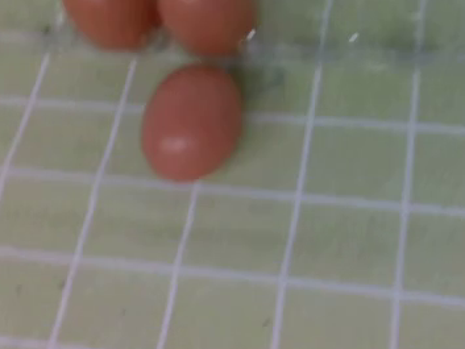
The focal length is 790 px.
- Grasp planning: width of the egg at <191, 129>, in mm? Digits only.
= 43
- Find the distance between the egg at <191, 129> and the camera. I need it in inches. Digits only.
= 13.2
